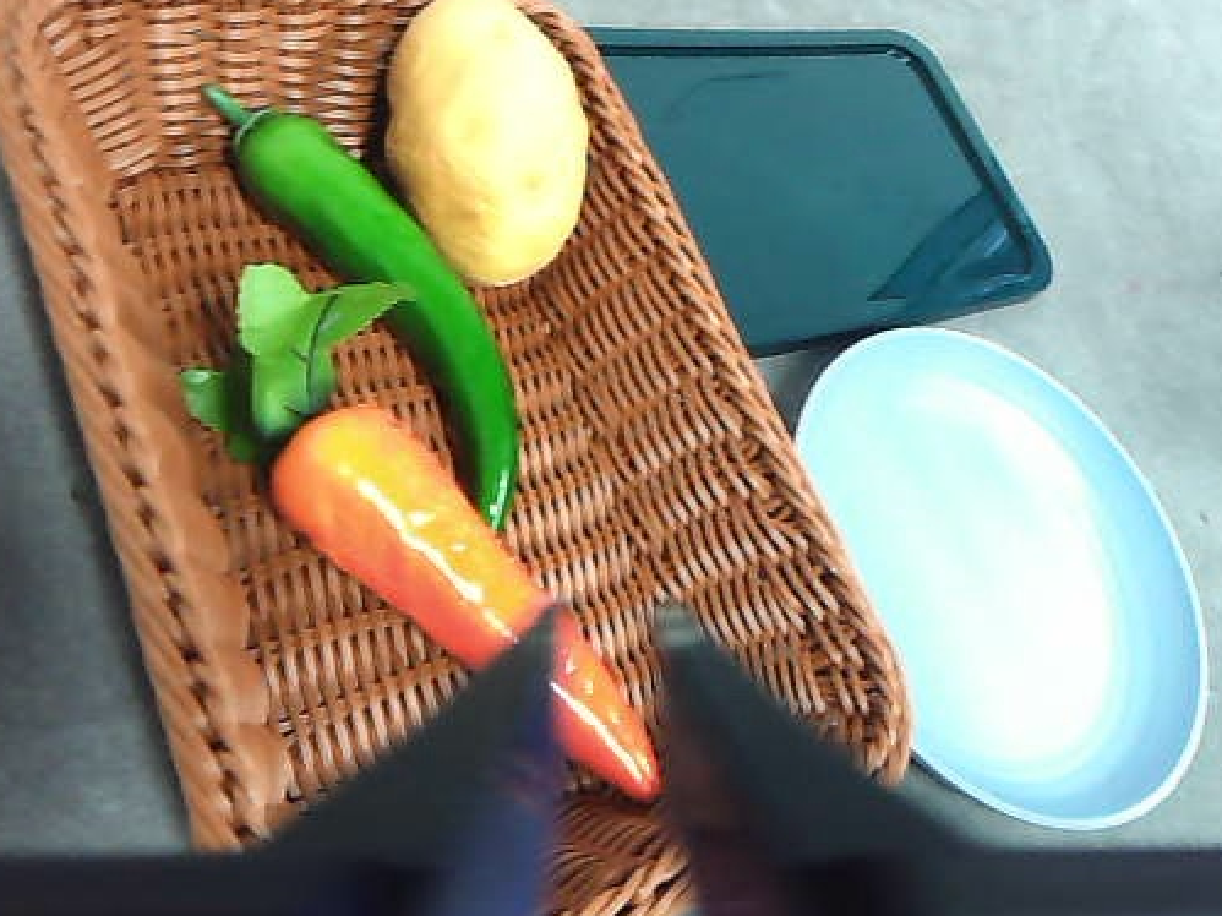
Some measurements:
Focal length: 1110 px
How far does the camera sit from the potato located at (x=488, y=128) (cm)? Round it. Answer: Approx. 34 cm
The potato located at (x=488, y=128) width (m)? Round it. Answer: Approx. 0.07 m
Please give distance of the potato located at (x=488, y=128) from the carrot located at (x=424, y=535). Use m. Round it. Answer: Approx. 0.13 m
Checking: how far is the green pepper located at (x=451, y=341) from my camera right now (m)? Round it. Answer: Approx. 0.34 m
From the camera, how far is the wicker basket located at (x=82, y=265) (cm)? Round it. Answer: Approx. 27 cm
